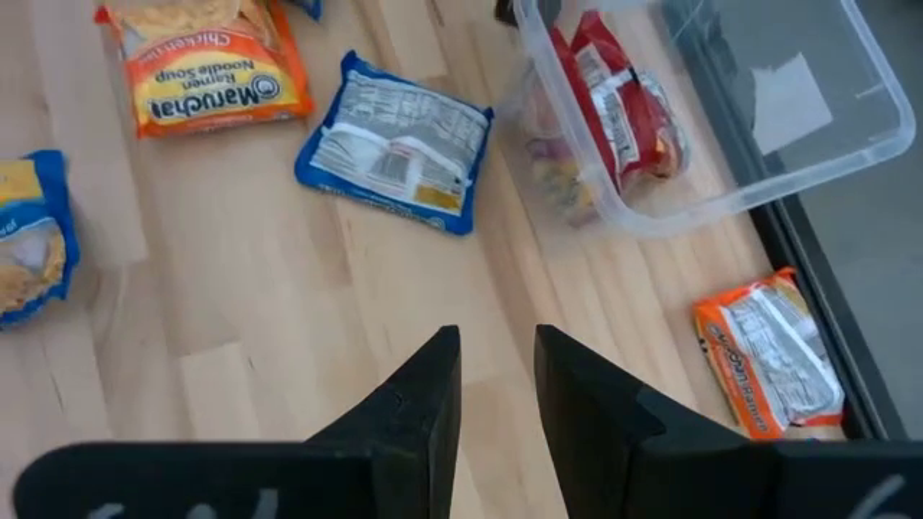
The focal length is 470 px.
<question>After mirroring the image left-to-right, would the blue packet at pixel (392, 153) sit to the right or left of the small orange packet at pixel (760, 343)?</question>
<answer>right</answer>
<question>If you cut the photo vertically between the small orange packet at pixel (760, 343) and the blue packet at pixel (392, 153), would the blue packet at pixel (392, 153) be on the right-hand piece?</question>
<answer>no</answer>
